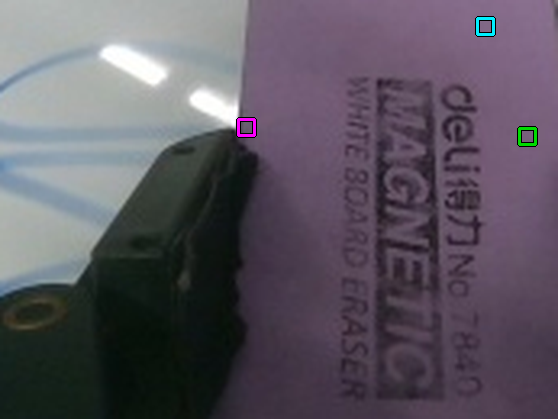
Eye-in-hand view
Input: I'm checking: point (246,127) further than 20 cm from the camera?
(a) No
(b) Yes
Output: a
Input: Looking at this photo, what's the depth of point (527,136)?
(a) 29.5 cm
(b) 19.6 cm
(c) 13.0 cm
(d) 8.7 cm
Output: d
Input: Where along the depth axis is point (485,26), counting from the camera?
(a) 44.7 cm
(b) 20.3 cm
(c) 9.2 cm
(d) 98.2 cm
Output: c
